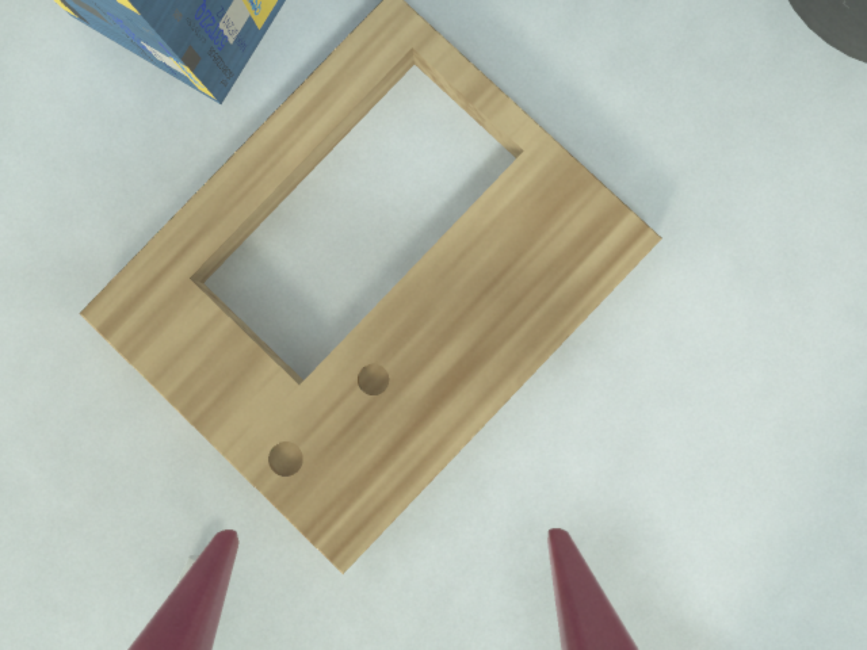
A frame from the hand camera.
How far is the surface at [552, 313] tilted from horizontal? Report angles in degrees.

0

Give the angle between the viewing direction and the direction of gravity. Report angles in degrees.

4

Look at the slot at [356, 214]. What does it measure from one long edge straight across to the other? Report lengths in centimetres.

4.0

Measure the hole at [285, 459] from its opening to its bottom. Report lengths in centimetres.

0.3

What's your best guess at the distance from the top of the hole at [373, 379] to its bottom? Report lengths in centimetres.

0.3

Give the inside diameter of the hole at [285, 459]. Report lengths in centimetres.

0.9

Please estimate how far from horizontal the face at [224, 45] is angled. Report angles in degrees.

90

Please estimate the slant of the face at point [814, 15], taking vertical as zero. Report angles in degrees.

0

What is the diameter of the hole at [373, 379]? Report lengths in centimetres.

0.8

